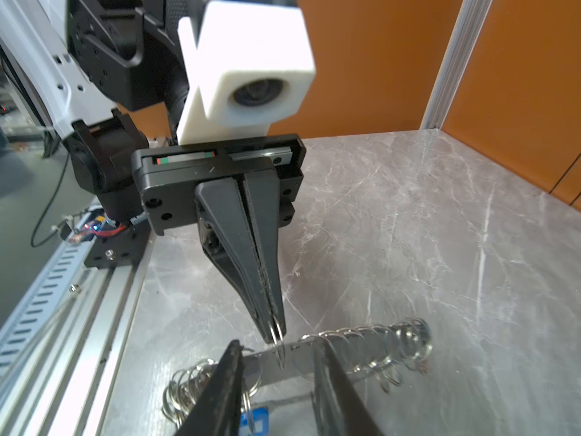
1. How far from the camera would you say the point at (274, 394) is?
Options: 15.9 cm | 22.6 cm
22.6 cm
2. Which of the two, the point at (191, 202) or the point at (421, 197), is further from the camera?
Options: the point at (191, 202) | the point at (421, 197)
the point at (421, 197)
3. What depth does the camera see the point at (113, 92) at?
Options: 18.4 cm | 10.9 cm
18.4 cm
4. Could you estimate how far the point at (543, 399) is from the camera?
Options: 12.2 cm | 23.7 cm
23.7 cm
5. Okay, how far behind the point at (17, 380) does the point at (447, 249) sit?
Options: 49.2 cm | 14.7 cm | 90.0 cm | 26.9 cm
14.7 cm
